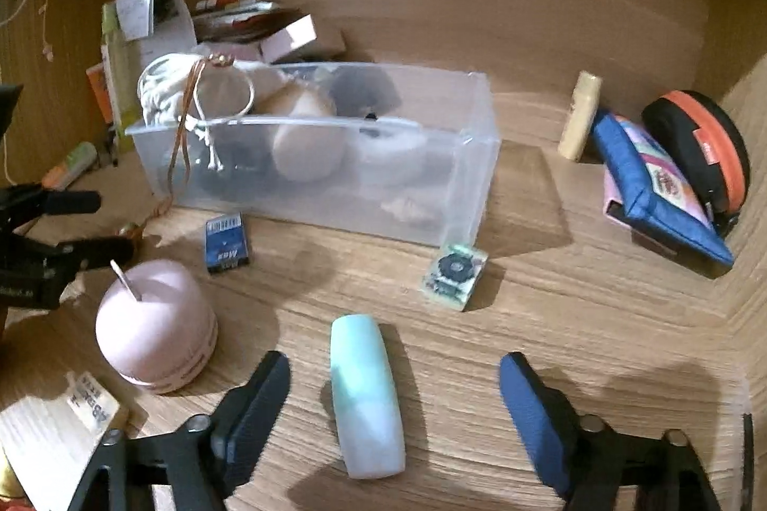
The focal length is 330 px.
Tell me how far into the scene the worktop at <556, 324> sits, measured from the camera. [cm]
16.2 centimetres or so.
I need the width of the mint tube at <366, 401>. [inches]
I'd put it at 1.0 inches.
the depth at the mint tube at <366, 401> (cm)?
Its depth is about 11.7 centimetres.
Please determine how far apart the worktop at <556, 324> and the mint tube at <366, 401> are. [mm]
Roughly 111 millimetres.
